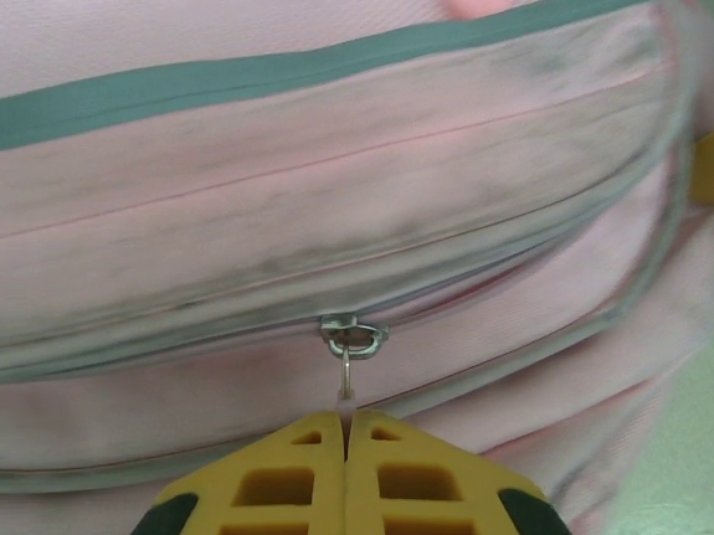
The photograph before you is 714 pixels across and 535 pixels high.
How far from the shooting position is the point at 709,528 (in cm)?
19.4

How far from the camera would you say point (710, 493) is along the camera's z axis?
7.75 inches

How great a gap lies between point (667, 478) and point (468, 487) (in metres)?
0.18

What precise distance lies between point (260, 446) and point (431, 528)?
3.0 cm

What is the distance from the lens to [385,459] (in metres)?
0.07

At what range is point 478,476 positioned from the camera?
2.70 inches

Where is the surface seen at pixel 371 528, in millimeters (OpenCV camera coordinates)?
(2, 31, 58)

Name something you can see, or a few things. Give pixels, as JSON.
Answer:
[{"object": "metal slider", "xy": [353, 333]}]

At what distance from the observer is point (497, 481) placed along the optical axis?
67 mm

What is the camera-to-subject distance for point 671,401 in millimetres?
206

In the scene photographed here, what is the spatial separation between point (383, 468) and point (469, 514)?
0.051ft

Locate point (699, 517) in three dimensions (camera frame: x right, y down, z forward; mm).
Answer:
(134, 98, 194)

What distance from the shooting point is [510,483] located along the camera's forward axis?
0.220 ft

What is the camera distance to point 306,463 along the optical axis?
0.238 ft
